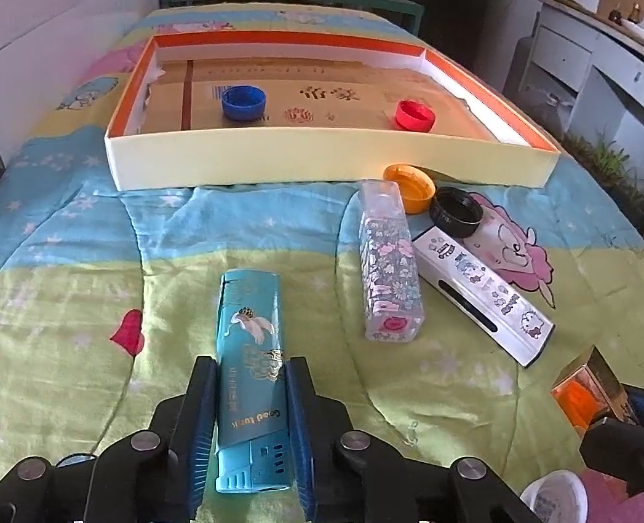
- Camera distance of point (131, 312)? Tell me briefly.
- Point (131, 312) appears at a camera distance of 5.2 in.
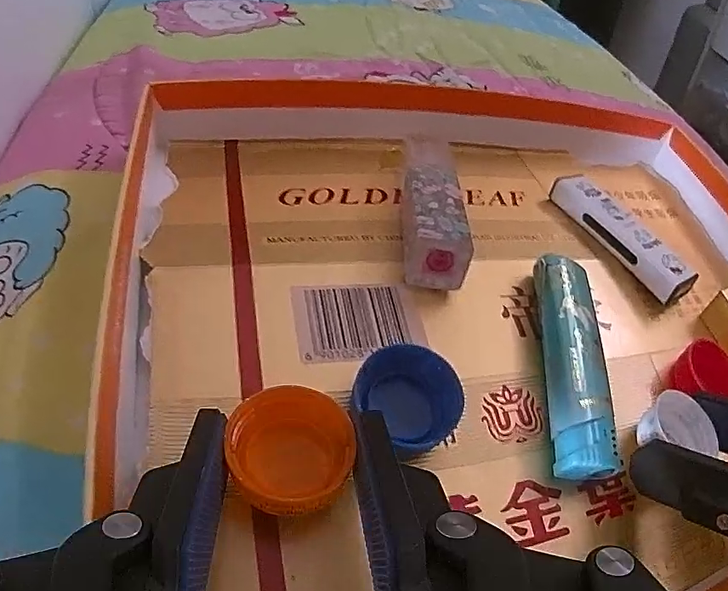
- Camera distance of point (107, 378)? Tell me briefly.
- Point (107, 378) appears at a camera distance of 4.4 in.
